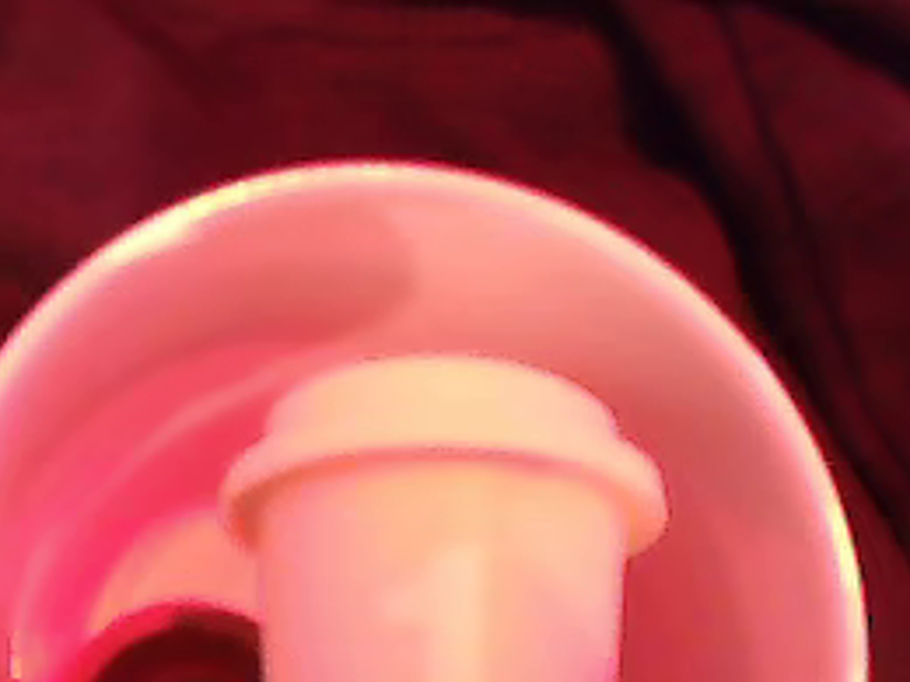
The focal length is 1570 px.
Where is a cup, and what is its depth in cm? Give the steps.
Position in the image: (439, 512)
Opposite edges: (264, 664), (617, 664)
Size in pixels = 617 − 264 = 353 px
Actual size ≈ 2.8 cm
Distance from the camera = focal length × actual size / size in pixels = 1570 × 2.8 / 353 = 12.5 cm
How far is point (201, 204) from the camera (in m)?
0.143
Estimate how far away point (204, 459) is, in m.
0.182
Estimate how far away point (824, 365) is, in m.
0.226
